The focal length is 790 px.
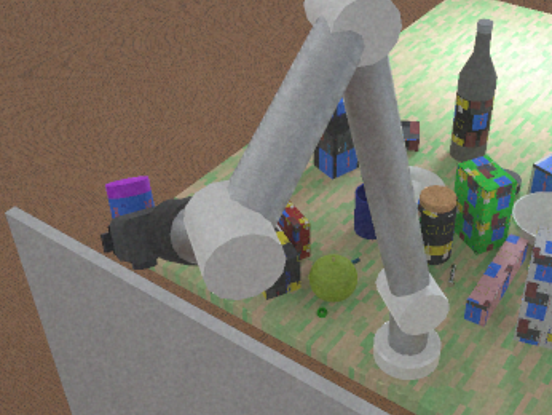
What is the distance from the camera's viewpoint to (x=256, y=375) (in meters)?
1.047

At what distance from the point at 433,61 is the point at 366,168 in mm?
1114

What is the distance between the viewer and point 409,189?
99.9 centimetres

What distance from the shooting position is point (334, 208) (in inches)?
60.84

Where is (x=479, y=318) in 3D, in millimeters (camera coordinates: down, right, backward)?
(182, 334, -1279)

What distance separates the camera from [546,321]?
121.0 cm

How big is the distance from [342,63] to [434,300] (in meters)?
0.447

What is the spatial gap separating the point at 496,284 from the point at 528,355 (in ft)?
0.417

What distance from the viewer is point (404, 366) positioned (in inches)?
46.70

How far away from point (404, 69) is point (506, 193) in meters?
0.697

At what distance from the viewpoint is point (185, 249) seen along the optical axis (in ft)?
2.570

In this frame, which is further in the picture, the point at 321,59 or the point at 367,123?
the point at 367,123

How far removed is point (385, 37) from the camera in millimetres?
831

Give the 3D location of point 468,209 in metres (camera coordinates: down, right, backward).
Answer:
(0.004, 0.346, -1.405)

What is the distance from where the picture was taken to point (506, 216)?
139.1 cm
